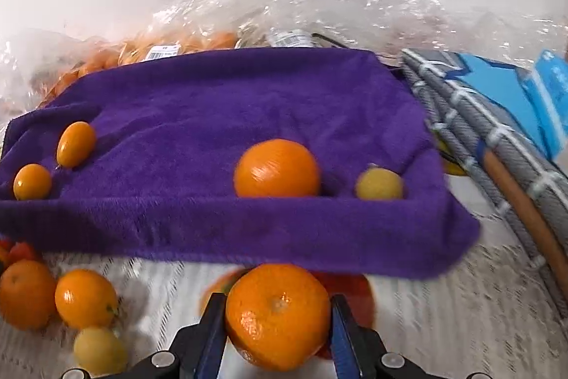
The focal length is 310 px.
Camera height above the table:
13.3 centimetres.
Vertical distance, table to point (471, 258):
0.0 centimetres.
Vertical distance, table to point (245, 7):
5.2 centimetres.
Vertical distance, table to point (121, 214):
2.9 centimetres.
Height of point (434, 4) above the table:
7.4 centimetres.
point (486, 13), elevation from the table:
7.7 centimetres.
